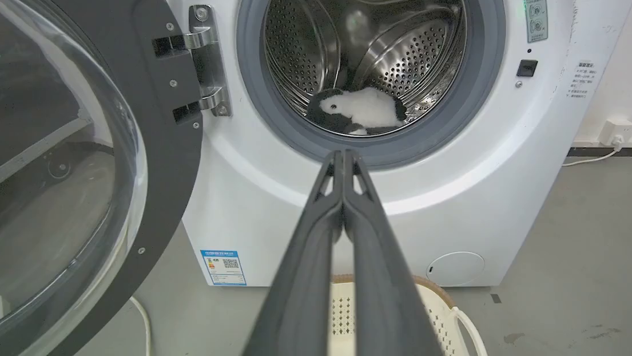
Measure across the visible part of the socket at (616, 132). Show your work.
Physical span ≈ 10.6 cm
Edges: (610, 146), (623, 119)
Span in the image = sqrt((623 - 610)^2 + (146 - 119)^2) = 30 px
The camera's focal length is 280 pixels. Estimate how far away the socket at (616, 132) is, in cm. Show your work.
Distance from the camera = focal length * physical span / span in the image = 280 * 10.6 / 30 = 98.9 cm
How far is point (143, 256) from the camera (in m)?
0.319
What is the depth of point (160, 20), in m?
0.272
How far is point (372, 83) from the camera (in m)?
0.756
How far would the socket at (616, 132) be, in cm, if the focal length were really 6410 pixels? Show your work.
Distance from the camera = focal length * physical span / span in the image = 6410 * 10.6 / 30 = 2264.9 cm
